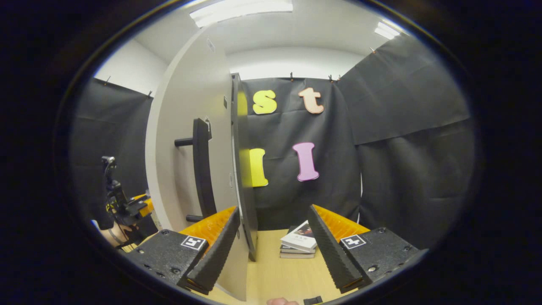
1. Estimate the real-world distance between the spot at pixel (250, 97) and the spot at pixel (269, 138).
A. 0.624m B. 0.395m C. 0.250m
B. 0.395m
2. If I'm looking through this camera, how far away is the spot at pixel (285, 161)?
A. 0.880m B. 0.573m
A. 0.880m
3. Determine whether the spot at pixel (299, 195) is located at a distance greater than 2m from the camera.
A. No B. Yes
A. No
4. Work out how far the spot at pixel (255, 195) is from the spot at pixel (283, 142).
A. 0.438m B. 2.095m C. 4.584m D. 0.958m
A. 0.438m
